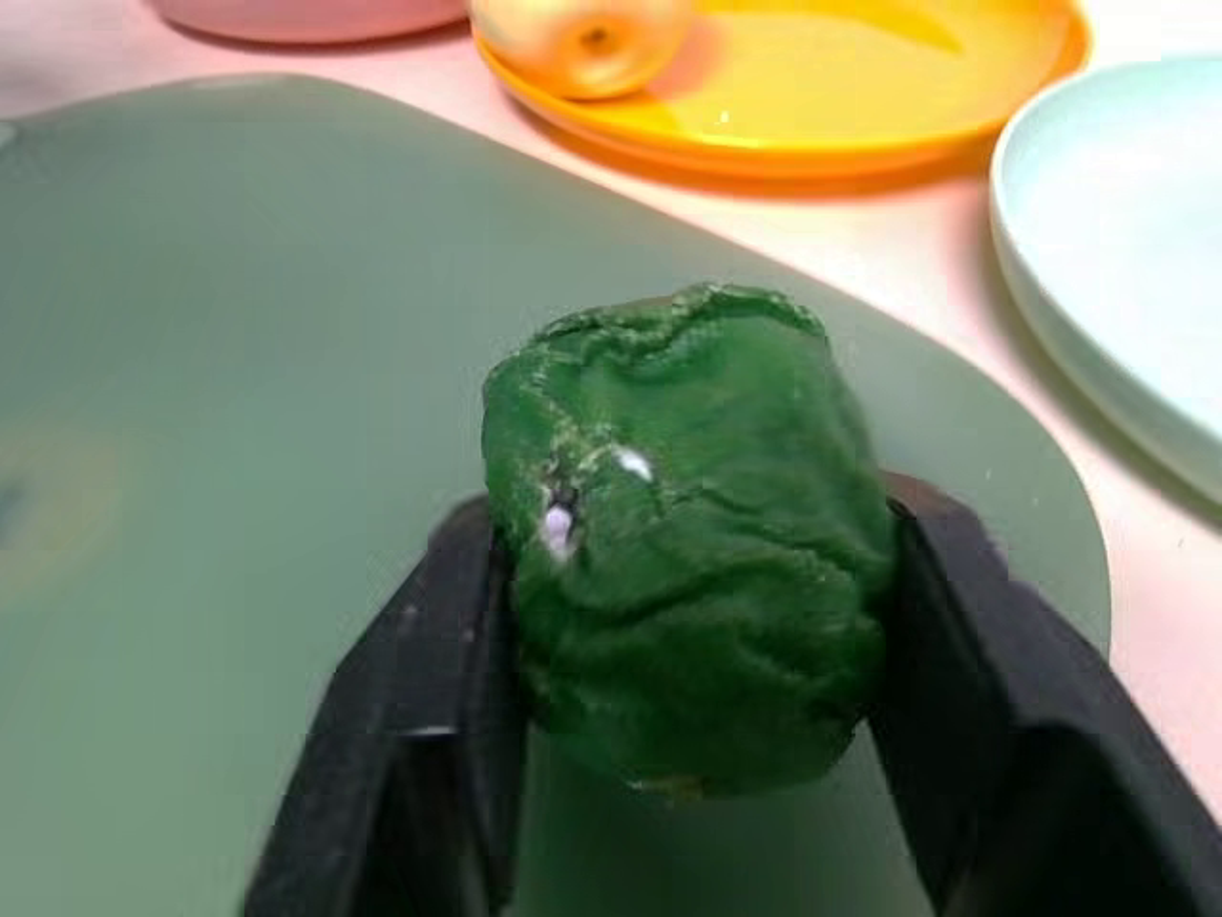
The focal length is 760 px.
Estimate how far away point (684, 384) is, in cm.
7.3
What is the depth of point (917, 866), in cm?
7.0
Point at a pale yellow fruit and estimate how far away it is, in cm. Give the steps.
Location: (583, 48)
Edge pixels: (491, 49), (676, 49)
Apparent size = 676 - 491 = 185 px
Actual size ≈ 5.7 cm
Distance from the camera = focal length * actual size / apparent size = 760 * 5.7 / 185 = 23.4 cm
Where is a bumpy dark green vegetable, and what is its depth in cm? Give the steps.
Location: (684, 488)
Edge pixels: (516, 578), (886, 508)
Apparent size = sqrt((886 - 516)^2 + (578 - 508)^2) = 377 px
Actual size ≈ 3.5 cm
Distance from the camera = focal length * actual size / apparent size = 760 * 3.5 / 377 = 7.1 cm
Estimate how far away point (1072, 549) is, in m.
0.128
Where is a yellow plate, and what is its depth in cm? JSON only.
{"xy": [783, 86], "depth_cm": 25.0}
